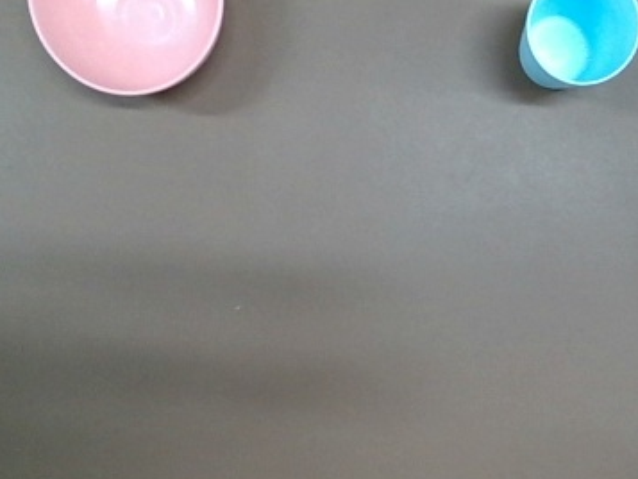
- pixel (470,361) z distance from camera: 54 cm.
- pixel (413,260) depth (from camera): 54 cm.
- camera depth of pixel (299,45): 55 cm.
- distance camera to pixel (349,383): 56 cm.
